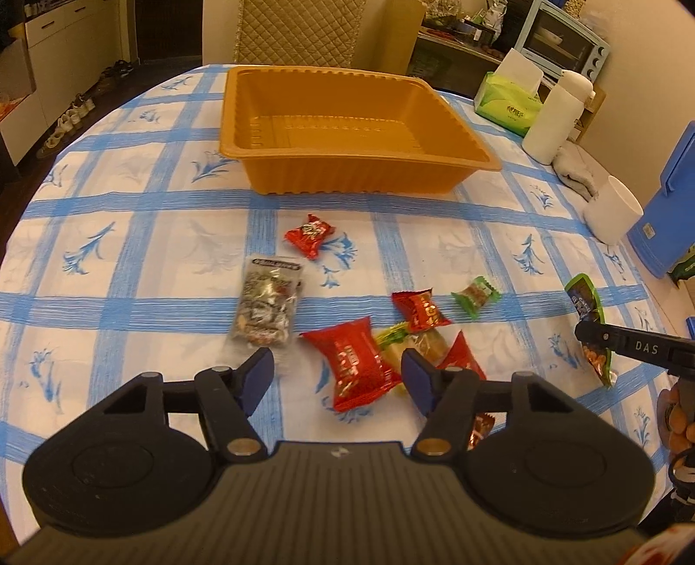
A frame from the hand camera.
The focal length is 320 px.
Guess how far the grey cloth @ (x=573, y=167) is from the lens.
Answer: Around 45.2 centimeters.
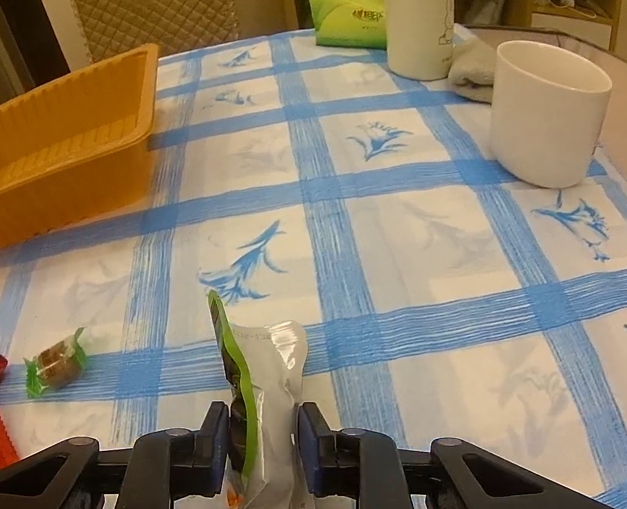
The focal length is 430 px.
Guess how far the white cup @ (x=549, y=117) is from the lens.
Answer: Around 24.2 centimeters.
